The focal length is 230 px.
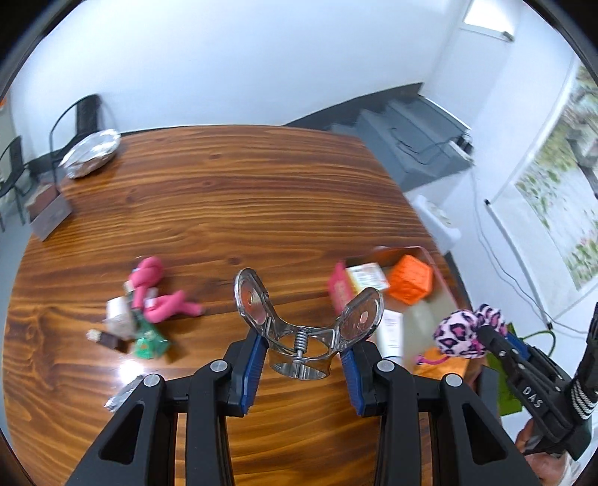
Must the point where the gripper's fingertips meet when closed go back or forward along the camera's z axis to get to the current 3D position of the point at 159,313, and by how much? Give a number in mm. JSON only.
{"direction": "forward", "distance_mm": 90}

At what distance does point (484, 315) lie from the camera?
169 mm

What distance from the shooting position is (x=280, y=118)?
160.4cm

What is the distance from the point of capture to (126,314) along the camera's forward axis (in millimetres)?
216

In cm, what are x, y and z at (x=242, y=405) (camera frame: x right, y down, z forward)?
(-2.0, 4.6, 6.2)

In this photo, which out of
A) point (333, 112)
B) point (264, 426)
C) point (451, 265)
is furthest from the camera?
point (333, 112)

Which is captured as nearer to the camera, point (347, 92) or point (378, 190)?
point (378, 190)

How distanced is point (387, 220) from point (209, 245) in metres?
0.36

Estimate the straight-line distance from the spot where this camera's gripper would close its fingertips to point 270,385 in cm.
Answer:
16.8

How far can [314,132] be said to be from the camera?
2.182 ft

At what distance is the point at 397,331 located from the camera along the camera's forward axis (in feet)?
1.00

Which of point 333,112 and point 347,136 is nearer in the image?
point 347,136

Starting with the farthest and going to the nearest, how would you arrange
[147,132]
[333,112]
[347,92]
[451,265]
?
[333,112] > [347,92] > [451,265] > [147,132]

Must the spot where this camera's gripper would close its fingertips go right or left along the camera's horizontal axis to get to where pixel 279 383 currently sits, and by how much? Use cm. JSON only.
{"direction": "left", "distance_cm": 2.8}

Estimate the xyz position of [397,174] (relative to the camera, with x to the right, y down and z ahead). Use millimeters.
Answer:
(569, -534, 1239)

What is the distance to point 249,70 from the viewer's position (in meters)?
1.22

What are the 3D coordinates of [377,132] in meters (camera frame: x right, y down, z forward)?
(0.537, -0.935, 1.404)

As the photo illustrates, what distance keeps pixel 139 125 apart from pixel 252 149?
1.69 metres

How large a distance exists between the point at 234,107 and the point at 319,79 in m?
0.69

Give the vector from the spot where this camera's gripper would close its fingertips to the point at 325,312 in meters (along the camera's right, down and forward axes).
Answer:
(0.033, 0.035, 0.191)

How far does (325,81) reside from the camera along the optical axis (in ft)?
4.50

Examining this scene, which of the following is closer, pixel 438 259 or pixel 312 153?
pixel 438 259

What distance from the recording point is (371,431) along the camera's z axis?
9.17 inches

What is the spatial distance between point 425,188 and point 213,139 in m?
1.24

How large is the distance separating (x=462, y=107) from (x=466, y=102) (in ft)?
0.17

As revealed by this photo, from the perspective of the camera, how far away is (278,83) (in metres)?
1.34

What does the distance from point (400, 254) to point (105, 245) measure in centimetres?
51.6
